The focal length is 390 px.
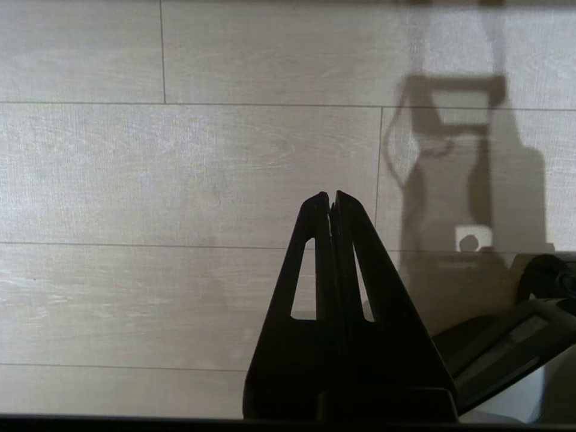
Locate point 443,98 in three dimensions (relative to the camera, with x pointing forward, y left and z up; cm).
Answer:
(50.7, -20.3, 15.3)

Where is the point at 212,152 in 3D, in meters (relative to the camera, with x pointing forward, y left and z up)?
(0.536, 0.101, 0.087)

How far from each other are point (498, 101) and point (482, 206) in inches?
5.49

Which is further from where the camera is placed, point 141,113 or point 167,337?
point 167,337

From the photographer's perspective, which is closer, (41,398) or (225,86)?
(225,86)

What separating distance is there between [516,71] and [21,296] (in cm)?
77.0

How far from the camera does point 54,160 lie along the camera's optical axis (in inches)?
21.69

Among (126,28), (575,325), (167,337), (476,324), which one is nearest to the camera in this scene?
(575,325)

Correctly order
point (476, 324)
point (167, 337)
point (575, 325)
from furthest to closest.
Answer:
point (167, 337)
point (476, 324)
point (575, 325)

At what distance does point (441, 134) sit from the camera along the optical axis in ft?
1.693

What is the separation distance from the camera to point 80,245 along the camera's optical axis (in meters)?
0.574

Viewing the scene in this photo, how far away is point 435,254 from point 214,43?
1.353 feet

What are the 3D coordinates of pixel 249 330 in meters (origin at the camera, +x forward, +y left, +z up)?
(0.586, 0.056, -0.172)

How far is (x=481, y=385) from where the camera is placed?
0.346m

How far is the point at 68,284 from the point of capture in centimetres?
58.8

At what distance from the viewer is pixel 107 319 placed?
0.596 metres

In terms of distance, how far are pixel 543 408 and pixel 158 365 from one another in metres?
0.509

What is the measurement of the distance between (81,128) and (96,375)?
1.246 feet

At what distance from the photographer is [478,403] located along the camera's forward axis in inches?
13.34

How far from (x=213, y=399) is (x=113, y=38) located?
1.774 feet

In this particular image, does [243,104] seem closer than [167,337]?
Yes

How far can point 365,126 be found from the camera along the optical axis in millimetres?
519

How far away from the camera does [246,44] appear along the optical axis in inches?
19.91
